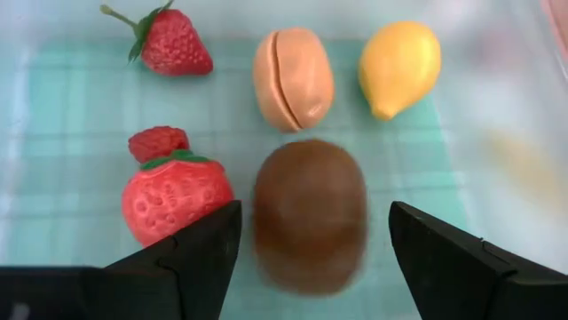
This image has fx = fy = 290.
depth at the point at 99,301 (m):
0.04
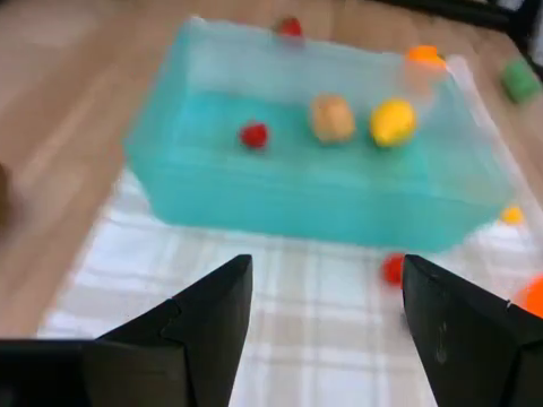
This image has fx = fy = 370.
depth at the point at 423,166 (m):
0.35
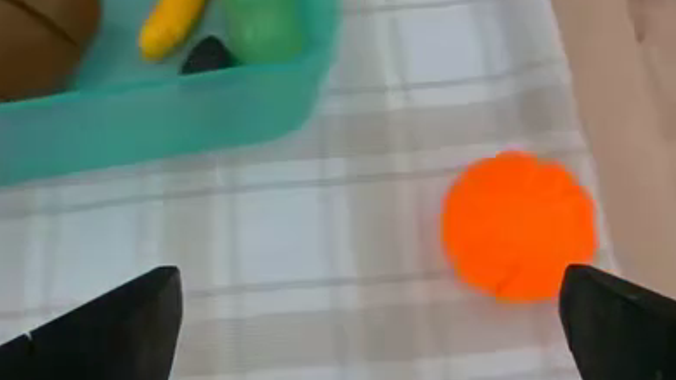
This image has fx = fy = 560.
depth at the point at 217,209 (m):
0.22
